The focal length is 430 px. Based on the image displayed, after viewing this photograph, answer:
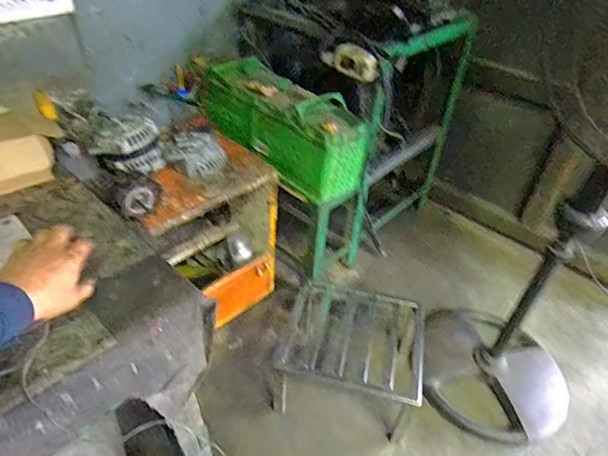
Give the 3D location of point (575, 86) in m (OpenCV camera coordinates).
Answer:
(0.988, -0.516, 1.567)

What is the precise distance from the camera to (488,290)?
54.63 inches

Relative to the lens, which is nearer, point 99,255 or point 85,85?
point 99,255

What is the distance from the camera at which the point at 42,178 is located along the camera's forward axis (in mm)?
877

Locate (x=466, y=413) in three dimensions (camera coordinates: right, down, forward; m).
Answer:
(0.429, 0.491, 1.139)

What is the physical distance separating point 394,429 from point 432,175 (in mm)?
1098

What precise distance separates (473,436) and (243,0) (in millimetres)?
1397

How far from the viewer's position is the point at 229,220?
4.370 ft

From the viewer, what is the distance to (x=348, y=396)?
1.111m

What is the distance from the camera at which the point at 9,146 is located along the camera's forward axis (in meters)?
0.831

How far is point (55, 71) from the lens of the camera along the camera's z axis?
107.9cm

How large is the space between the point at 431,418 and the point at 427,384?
0.089m

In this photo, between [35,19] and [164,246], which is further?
[164,246]

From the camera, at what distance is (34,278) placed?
20.75 inches

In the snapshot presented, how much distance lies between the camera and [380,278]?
1.490m

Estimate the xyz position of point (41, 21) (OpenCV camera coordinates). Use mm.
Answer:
(-610, -482, 1003)

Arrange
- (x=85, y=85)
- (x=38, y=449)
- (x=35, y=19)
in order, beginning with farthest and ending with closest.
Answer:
1. (x=85, y=85)
2. (x=35, y=19)
3. (x=38, y=449)

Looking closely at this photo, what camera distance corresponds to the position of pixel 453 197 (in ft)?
6.126

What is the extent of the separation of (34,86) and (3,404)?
83.3cm

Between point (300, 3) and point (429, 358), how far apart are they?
114.3cm

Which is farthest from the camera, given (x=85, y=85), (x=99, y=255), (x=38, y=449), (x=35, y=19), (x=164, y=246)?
(x=164, y=246)

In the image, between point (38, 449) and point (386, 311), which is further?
point (386, 311)

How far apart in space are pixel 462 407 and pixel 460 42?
1.115m
